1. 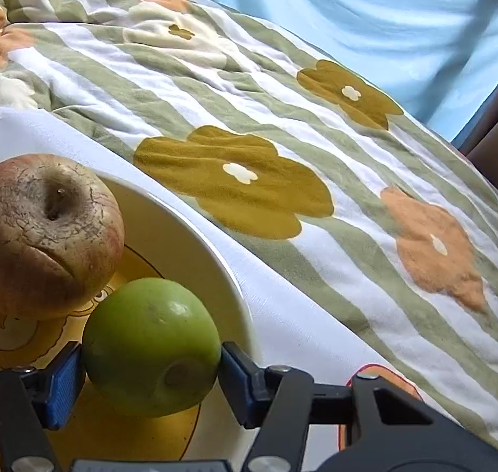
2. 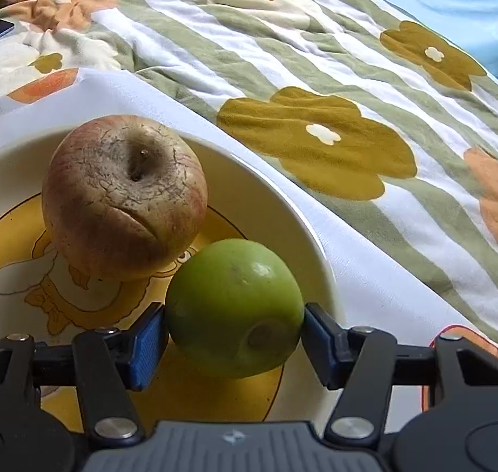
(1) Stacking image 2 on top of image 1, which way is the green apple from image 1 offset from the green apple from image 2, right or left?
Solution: Left
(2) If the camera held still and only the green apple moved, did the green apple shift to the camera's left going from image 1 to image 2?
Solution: No
